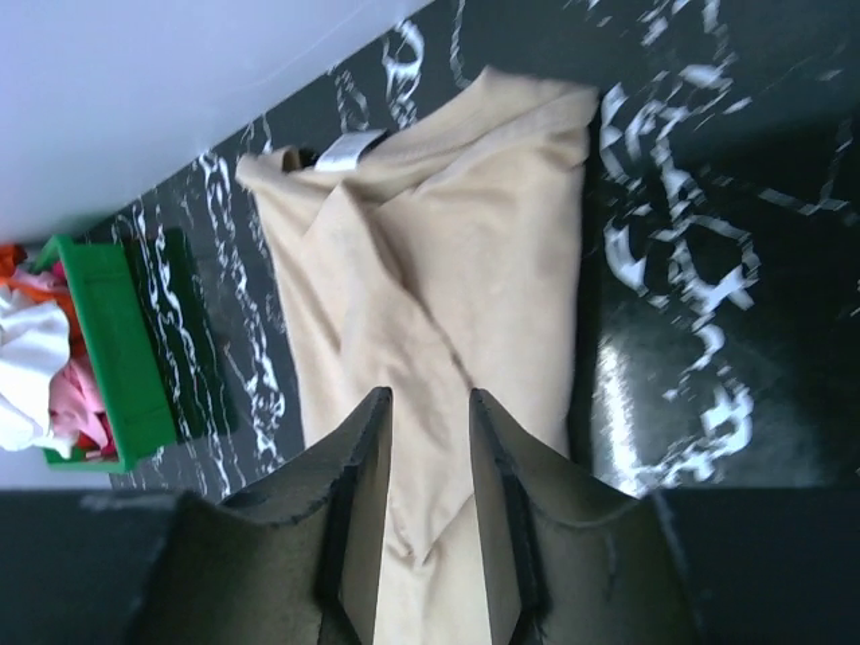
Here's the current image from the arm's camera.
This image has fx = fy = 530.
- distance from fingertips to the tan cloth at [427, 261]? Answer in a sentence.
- The straight-line distance between the gripper tips and the tan cloth at [427, 261] is 13.5 cm.
